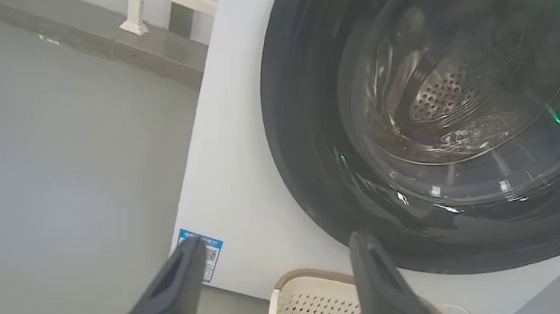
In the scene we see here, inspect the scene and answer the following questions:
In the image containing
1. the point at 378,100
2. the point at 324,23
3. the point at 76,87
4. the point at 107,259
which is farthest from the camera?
the point at 76,87

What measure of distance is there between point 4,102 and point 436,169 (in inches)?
35.85

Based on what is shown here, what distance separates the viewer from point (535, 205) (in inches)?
17.60

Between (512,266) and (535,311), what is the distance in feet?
1.73

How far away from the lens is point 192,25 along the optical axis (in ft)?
3.54

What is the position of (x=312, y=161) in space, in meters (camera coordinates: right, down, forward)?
(0.037, 0.006, 0.430)

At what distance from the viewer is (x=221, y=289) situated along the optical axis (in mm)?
613

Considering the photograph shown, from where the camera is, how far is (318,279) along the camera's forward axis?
54.3cm

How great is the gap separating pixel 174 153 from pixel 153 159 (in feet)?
0.16

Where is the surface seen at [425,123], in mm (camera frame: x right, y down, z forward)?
(185, -42, 473)

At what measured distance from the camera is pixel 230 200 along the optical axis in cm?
49.2

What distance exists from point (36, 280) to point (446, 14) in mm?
635

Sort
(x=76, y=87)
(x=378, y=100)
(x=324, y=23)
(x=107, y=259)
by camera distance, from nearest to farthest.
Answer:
(x=324, y=23), (x=378, y=100), (x=107, y=259), (x=76, y=87)

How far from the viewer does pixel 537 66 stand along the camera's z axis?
41.5 centimetres

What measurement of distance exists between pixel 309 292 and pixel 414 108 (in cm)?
30.8

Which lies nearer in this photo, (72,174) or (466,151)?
(466,151)

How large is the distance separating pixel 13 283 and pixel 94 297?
0.362 ft

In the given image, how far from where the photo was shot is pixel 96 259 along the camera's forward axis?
1.913ft

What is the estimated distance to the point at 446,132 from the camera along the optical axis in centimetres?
47.7

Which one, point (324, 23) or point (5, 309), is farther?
point (5, 309)

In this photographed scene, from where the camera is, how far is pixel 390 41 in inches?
16.05

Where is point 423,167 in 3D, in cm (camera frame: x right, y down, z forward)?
(19.1, 1.4, 49.1)

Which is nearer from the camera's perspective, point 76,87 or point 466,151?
point 466,151
